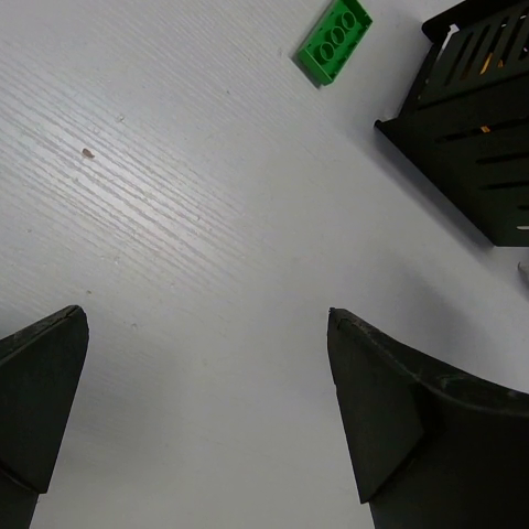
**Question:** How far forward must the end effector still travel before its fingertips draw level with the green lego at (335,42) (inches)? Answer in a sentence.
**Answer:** In the pointing direction, the distance still to close between the jaws and the green lego at (335,42) is 9.3in.

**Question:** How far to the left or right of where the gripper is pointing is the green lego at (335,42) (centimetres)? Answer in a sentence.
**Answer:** Lining my fingers up with the green lego at (335,42) takes a sideways move of 8.5cm right.

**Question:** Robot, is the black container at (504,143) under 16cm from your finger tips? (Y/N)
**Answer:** N.

